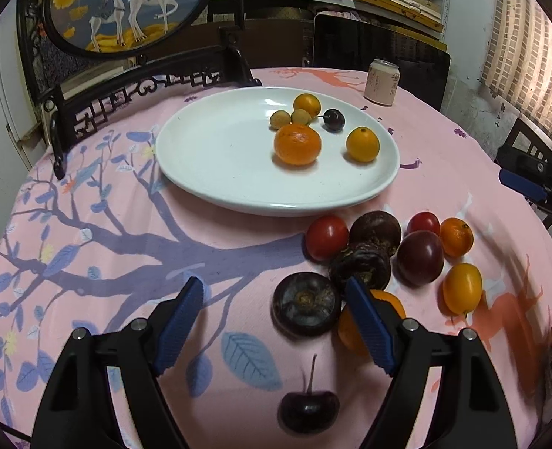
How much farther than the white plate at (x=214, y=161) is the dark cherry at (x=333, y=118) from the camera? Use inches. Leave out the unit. 1.4
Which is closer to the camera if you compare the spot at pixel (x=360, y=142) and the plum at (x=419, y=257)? plum at (x=419, y=257)
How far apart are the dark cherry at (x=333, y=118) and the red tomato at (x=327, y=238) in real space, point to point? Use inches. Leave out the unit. 7.2
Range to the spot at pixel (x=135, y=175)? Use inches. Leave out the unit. 8.3
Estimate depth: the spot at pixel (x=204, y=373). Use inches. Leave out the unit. 4.3
